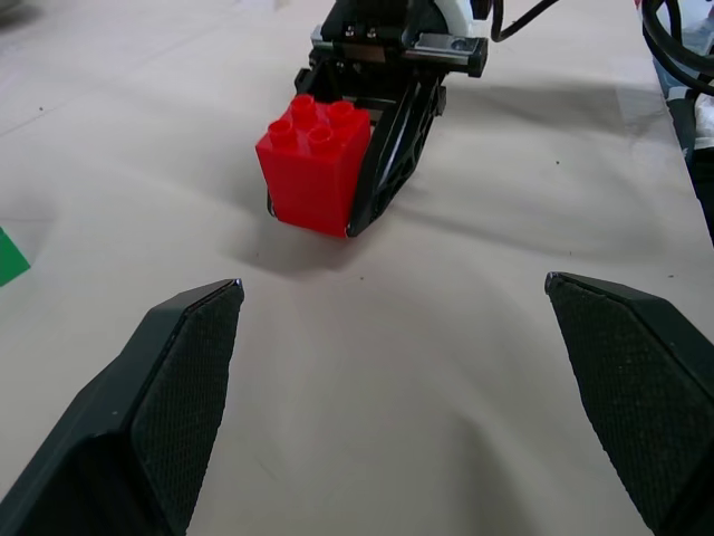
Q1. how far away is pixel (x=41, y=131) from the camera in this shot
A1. 26.0 cm

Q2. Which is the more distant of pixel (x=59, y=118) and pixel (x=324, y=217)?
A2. Pixel (x=59, y=118)

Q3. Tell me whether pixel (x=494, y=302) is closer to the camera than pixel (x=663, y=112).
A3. Yes

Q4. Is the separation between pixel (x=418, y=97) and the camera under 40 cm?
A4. Yes

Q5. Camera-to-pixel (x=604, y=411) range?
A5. 7.9 cm

